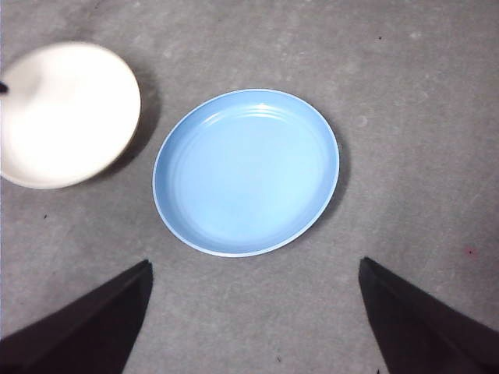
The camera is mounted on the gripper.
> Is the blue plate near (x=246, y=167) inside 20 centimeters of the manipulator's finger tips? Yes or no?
No
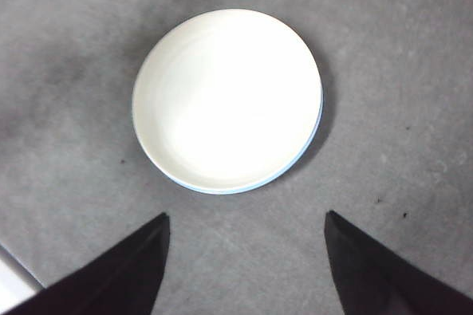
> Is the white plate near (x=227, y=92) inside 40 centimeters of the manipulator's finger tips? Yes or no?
Yes
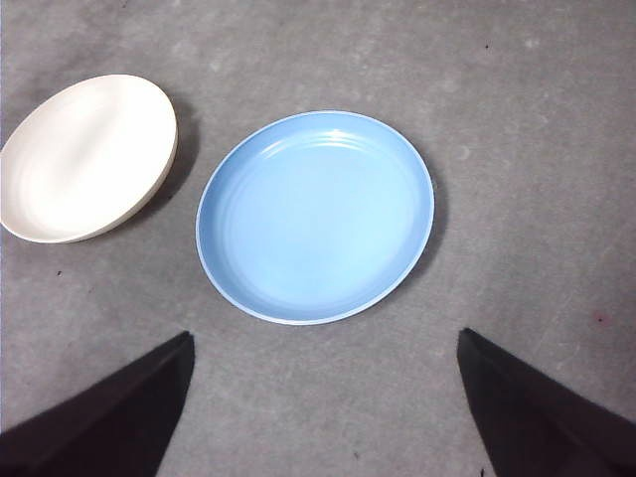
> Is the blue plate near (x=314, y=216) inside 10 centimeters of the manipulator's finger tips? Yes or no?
No
